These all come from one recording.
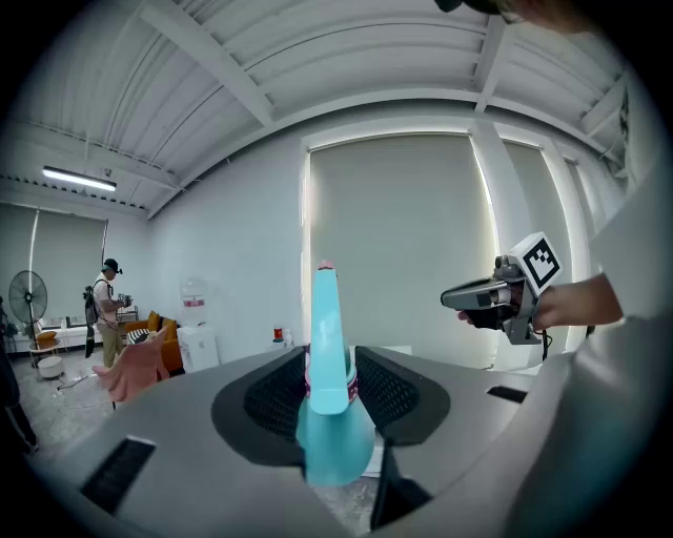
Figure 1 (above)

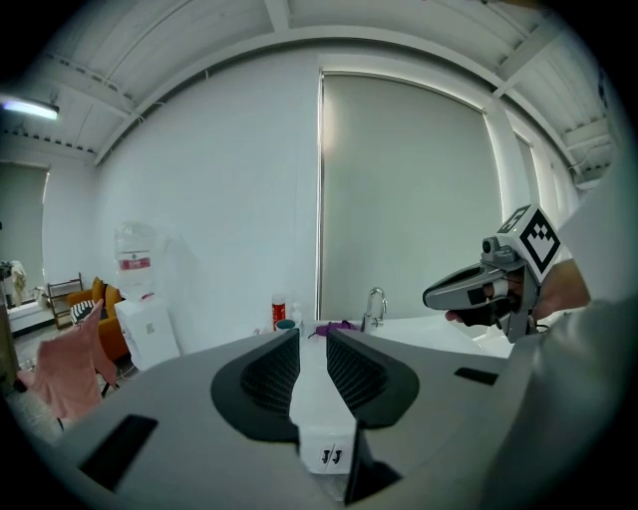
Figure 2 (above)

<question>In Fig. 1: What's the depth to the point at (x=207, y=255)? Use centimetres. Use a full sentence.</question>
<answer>The point at (x=207, y=255) lies at roughly 150 centimeters from the camera.</answer>
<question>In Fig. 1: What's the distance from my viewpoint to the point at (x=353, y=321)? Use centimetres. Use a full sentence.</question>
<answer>From the lens, the point at (x=353, y=321) is about 117 centimeters away.</answer>
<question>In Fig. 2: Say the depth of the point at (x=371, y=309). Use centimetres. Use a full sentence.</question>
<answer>The photo places the point at (x=371, y=309) at a depth of 64 centimeters.</answer>
